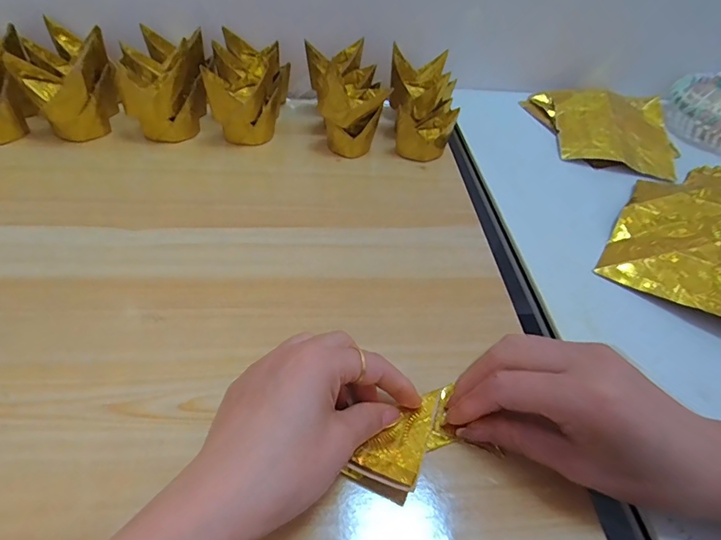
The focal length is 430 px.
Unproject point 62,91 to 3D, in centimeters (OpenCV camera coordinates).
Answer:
(-25.1, -15.0, 35.7)

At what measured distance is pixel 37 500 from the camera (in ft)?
0.670

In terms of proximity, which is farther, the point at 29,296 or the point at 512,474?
the point at 29,296

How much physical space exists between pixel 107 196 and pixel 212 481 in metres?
0.274

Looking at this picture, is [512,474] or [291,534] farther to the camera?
[512,474]

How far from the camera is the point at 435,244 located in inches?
13.63

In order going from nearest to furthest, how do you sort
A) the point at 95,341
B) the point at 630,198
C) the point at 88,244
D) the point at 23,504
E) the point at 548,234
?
the point at 23,504 → the point at 95,341 → the point at 88,244 → the point at 548,234 → the point at 630,198

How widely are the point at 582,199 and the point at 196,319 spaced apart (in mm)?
336

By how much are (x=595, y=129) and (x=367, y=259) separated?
29.9cm

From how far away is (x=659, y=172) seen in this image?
0.433 meters

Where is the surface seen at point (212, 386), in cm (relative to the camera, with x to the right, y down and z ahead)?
(-8.6, 6.8, 24.9)

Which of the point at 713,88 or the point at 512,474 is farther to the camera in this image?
the point at 713,88

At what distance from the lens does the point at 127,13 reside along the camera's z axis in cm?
86.2

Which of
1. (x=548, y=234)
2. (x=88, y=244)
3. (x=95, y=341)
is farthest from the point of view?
(x=548, y=234)

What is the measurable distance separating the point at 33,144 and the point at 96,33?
115mm

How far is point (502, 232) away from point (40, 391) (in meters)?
0.340

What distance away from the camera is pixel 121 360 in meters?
0.254

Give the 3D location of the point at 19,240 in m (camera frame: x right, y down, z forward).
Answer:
(-0.245, -0.021, 0.304)

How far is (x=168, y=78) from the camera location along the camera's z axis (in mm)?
370

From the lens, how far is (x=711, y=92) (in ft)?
1.738

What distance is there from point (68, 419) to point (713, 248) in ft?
1.461

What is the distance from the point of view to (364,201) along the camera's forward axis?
0.370 m

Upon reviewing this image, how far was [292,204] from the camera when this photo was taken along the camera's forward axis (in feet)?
1.178
